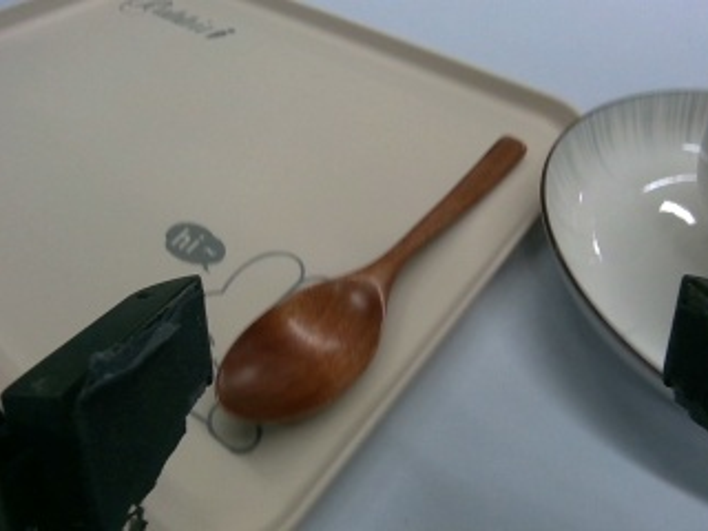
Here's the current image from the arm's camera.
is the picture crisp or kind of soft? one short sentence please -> it's a bit soft and blurry overall.
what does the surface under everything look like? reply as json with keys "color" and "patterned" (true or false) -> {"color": "pale bluish white", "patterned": false}
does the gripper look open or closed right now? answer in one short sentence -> it looks open, with its two dark fingers spread far apart.
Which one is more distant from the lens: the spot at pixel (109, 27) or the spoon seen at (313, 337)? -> The spot at pixel (109, 27).
